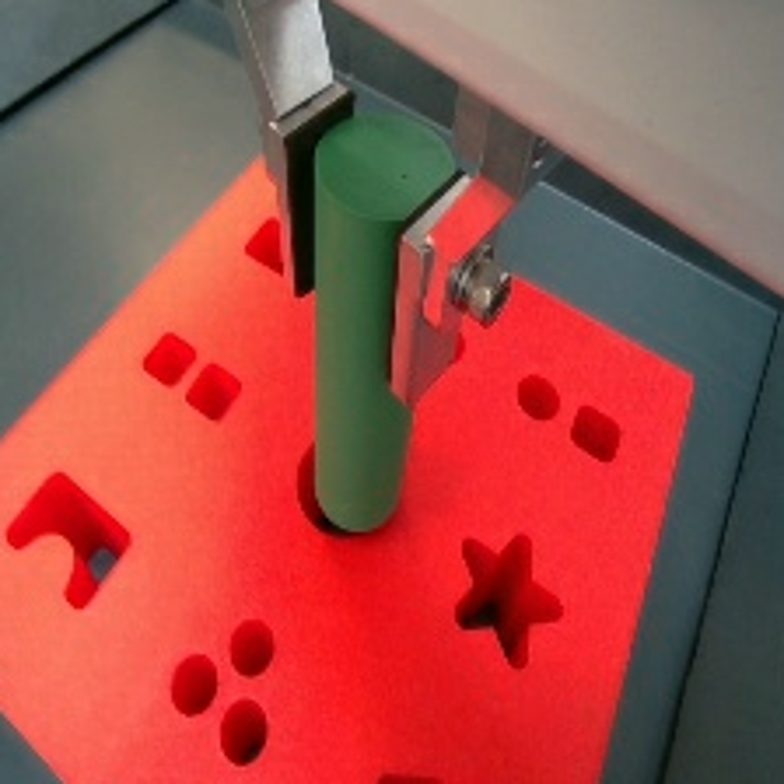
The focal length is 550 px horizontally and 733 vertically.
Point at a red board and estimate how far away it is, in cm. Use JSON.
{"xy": [246, 680], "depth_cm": 17.7}
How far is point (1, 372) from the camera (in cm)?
29.4
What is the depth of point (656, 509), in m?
0.206
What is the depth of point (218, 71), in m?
0.426
